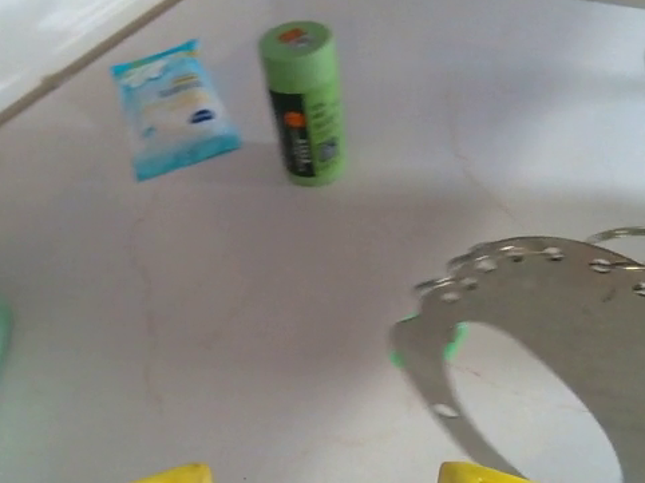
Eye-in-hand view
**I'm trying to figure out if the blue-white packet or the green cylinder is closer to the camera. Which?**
the green cylinder

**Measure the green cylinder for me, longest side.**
roughly 4.5 in

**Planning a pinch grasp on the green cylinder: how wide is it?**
roughly 1.9 in

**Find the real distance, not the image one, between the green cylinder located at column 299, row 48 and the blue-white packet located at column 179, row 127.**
roughly 6.7 in

